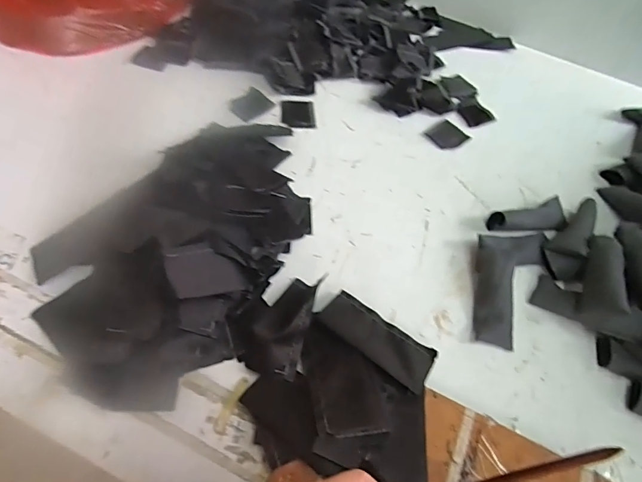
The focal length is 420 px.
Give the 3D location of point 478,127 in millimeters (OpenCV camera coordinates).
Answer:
(236, -170, 624)

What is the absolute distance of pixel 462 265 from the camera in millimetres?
486

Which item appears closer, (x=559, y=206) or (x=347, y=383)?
(x=347, y=383)

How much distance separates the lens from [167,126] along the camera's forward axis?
55.8 cm

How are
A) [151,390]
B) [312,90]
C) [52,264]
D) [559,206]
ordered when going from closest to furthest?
[151,390] → [52,264] → [559,206] → [312,90]

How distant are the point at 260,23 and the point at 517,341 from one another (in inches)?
22.45

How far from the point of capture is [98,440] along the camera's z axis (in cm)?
34.7

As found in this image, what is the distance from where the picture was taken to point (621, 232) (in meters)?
0.483

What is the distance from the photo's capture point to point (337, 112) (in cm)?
60.7

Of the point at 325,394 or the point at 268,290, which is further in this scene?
the point at 268,290

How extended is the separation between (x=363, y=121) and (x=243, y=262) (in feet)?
1.000

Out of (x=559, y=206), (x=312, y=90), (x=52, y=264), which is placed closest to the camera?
(x=52, y=264)

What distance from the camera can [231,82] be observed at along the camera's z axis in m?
0.611

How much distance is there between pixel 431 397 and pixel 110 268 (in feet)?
1.073

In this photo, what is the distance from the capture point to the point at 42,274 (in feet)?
1.361

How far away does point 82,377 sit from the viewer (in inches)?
14.59

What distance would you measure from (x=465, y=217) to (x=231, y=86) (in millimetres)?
378

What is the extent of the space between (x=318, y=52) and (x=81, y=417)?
1.863 ft

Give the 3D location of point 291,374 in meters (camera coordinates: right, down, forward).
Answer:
(-0.027, 0.122, 0.381)

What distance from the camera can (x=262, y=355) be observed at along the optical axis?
0.384m

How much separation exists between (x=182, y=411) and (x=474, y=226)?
38.6 centimetres

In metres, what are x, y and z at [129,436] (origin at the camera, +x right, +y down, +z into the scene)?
(-0.161, 0.164, 0.351)

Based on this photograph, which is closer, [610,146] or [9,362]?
[9,362]
